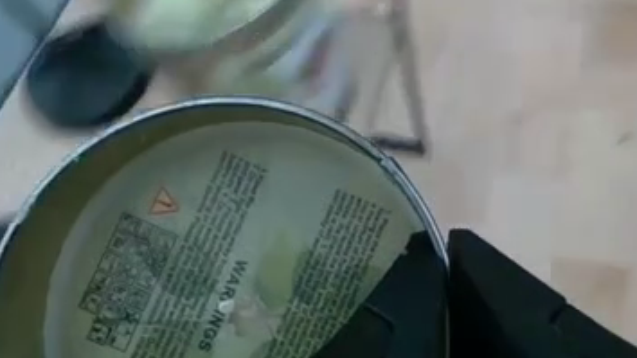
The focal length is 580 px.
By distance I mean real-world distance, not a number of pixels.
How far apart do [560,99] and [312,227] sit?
0.348 meters

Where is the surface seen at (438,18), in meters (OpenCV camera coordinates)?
(0.101, -0.134, 0.475)

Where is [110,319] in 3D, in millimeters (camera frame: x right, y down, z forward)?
(-44, 30, 131)

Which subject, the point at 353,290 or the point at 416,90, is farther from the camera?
the point at 416,90

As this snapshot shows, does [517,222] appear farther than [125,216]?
Yes

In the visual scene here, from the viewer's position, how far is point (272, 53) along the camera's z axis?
0.206m

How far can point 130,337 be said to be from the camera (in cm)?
13.0

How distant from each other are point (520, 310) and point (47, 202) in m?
0.099

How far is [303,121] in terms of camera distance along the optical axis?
12.1 cm

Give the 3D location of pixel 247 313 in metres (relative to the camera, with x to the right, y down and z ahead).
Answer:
(-0.014, 0.028, 0.126)

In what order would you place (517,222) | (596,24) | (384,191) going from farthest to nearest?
(596,24) → (517,222) → (384,191)

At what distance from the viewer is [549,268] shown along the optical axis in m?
0.364

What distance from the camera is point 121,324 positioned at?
13.0 centimetres

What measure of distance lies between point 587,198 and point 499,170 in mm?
62

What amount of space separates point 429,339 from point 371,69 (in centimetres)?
41.9

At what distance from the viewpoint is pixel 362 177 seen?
0.398ft

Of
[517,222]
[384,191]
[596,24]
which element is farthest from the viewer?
[596,24]

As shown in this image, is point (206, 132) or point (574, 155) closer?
point (206, 132)

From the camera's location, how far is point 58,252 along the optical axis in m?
0.133

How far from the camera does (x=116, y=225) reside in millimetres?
132

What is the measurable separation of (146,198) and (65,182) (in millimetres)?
16

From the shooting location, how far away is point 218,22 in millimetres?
209

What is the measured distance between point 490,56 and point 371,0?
12.1 cm
